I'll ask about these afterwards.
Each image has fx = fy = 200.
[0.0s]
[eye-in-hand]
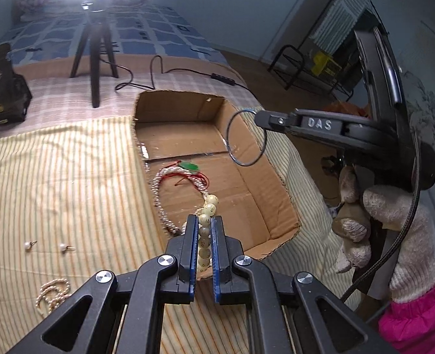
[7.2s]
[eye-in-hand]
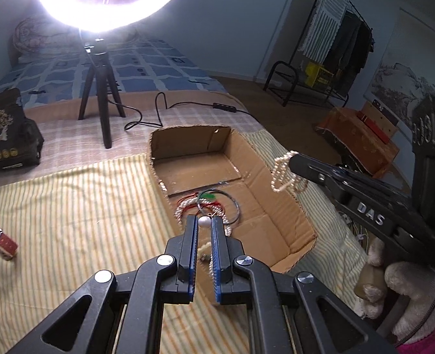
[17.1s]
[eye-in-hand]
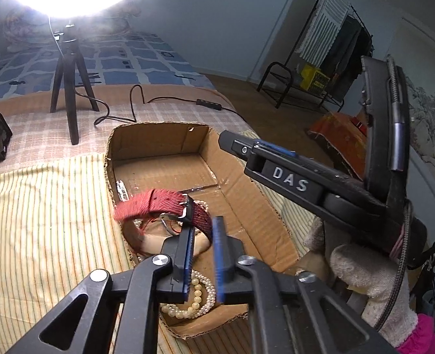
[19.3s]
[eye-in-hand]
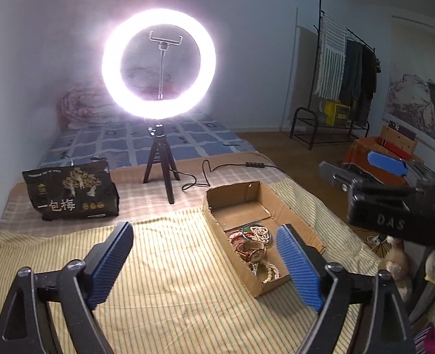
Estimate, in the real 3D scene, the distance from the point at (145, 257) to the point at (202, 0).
192.9 cm
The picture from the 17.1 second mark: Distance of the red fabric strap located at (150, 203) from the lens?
10.0 cm
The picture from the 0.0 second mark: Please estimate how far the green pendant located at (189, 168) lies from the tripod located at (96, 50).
26.5 cm
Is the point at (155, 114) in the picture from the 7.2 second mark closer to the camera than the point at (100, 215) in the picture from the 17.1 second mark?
nope
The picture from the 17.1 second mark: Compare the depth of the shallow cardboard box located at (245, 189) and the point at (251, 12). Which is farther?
the point at (251, 12)
